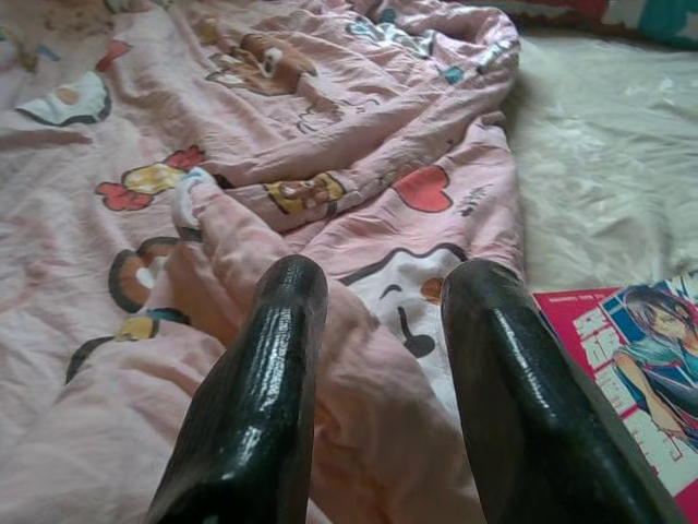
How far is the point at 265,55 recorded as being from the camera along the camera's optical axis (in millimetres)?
691

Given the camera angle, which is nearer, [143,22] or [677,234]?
[677,234]

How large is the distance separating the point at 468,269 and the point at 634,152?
58.0cm

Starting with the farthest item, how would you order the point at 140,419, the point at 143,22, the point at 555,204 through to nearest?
1. the point at 143,22
2. the point at 555,204
3. the point at 140,419

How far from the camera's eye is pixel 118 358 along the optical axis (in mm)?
193

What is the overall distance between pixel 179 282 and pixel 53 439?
126 mm

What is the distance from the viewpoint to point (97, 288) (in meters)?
0.321

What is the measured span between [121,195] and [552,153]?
1.600 feet

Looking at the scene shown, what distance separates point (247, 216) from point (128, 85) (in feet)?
1.409

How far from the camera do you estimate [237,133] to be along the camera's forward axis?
49.2cm

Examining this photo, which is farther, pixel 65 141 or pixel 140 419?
pixel 65 141

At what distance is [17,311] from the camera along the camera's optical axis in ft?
0.992

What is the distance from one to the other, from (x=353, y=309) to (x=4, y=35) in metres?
0.746

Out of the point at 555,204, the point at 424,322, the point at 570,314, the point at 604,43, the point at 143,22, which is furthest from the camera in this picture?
the point at 604,43

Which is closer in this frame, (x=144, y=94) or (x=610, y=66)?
(x=144, y=94)

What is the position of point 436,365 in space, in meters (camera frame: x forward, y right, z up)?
(0.251, 0.048, -0.060)

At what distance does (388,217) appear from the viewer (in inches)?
15.27

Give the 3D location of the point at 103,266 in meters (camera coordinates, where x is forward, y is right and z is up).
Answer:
(0.338, -0.193, -0.005)

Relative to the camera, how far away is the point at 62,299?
0.312 m

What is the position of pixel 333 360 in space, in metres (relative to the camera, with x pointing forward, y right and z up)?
(0.189, -0.008, -0.043)

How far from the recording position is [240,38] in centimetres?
74.4

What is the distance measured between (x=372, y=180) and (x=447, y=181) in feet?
0.252

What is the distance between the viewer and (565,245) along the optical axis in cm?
40.6
